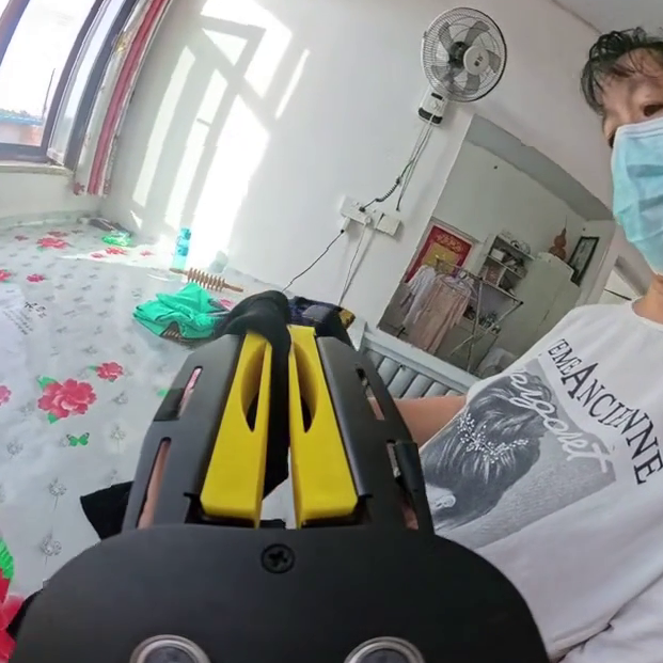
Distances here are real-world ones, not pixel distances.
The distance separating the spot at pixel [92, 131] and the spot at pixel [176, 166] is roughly 0.65 m.
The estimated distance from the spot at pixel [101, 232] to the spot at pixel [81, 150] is 0.67 m.
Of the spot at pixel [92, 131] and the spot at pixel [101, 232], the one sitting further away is the spot at pixel [101, 232].
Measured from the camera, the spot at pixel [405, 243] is 1.64 m away.
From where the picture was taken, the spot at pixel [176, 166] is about 1.60 m away.
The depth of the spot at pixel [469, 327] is 3.69 m.
